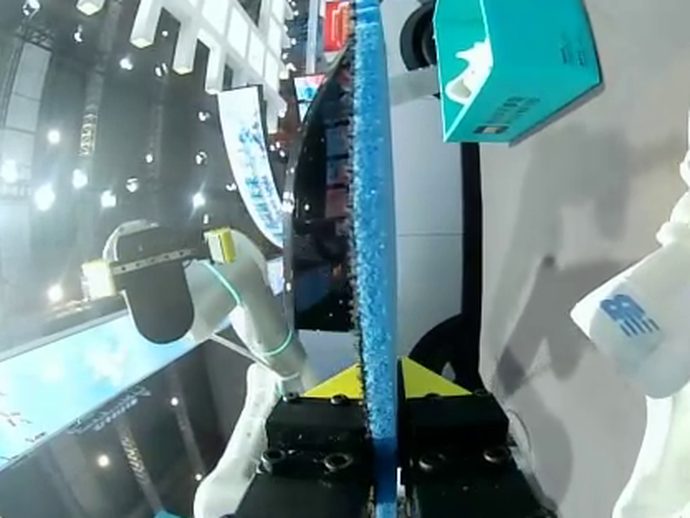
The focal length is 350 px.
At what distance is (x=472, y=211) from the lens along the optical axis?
8.298 feet

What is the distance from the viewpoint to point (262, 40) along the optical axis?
6599 mm

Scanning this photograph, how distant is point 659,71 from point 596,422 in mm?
397

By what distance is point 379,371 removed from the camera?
0.074m

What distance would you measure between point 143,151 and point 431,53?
16.759 ft

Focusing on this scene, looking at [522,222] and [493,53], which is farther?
[522,222]

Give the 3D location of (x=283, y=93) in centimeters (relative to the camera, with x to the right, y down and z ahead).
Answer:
(-133.5, -336.5, 660.0)

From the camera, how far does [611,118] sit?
0.905ft

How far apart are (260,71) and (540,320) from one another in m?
7.795

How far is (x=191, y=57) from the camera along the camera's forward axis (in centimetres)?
560.8

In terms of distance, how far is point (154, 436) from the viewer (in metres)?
5.317

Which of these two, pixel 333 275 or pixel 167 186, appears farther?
pixel 167 186

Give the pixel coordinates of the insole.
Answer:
[371, 267]

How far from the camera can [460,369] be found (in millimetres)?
2613

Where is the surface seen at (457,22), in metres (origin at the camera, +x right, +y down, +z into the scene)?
(0.229, -0.507, 0.600)

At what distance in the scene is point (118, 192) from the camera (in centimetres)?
490.7

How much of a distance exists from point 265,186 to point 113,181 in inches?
112.45

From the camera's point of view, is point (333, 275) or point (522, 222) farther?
point (333, 275)
